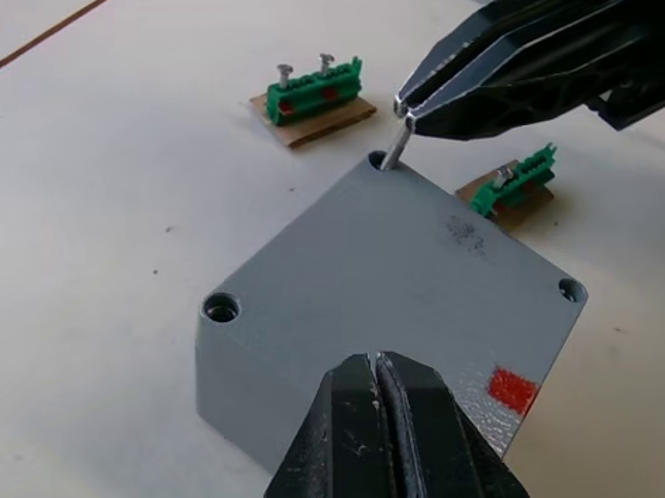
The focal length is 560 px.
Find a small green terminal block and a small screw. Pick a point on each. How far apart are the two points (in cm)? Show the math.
Small green terminal block: pixel (306, 96), depth ≈ 22.9 cm
Small screw: pixel (283, 68), depth ≈ 21.7 cm
Offset across the image ≈ 1.0 cm
Depth offset = 22.9 - 21.7 = 1.2 cm
Total distance = √(offset across the image² + depth offset²) = √(1.0² + 1.2²) = 1.6 cm
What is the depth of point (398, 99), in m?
0.152
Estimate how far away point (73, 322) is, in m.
0.172
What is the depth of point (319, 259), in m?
0.135
